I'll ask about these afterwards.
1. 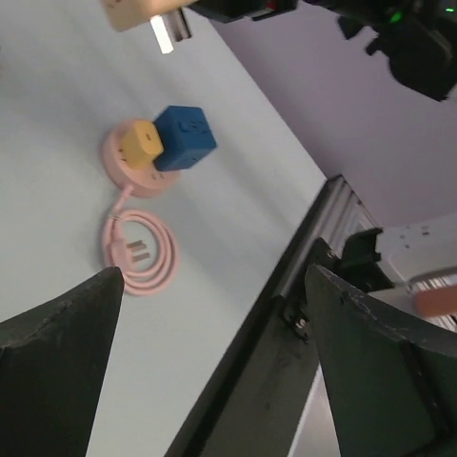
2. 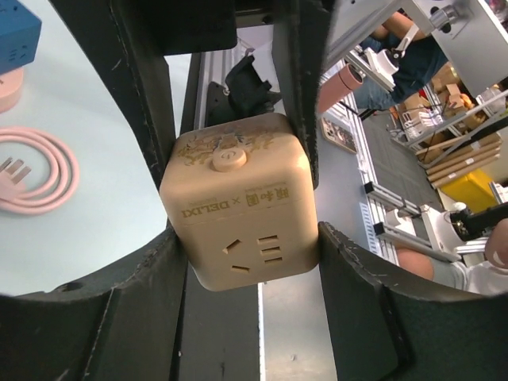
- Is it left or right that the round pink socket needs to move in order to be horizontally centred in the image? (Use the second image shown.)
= right
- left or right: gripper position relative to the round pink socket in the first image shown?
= right
